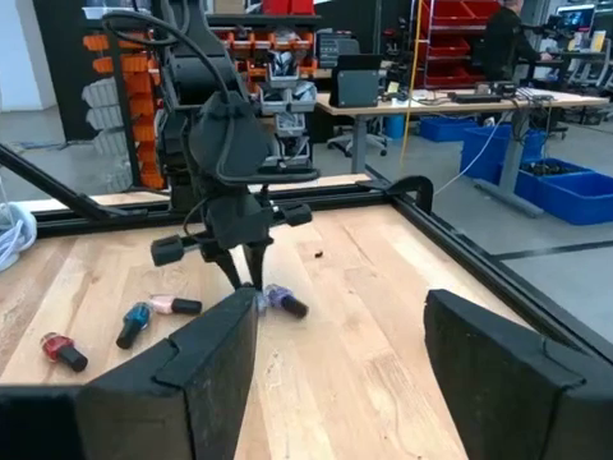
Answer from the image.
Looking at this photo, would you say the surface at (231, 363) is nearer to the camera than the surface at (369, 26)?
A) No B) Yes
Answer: B) Yes
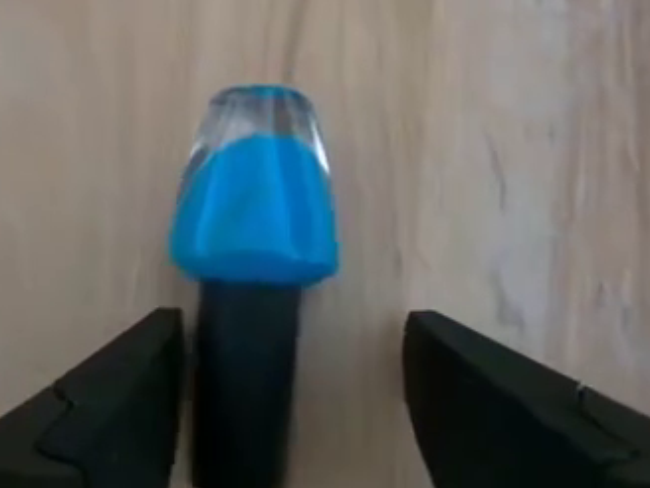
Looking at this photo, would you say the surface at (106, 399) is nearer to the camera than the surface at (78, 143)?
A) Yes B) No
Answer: A) Yes
